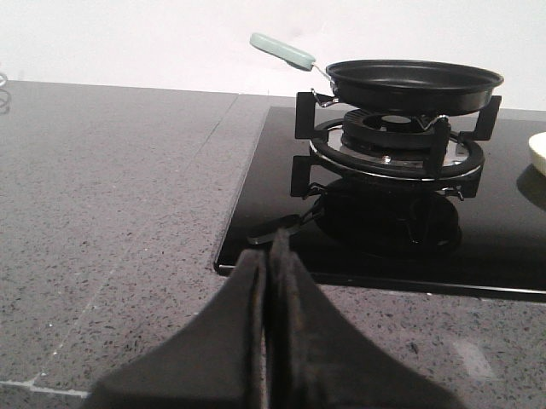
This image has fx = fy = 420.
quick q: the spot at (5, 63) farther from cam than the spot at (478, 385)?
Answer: Yes.
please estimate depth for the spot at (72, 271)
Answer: 25.0 cm.
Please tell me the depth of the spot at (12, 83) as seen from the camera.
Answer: 71.1 cm.
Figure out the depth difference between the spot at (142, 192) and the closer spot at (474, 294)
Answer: 10.2 cm.
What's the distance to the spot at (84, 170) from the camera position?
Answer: 38.9 cm.
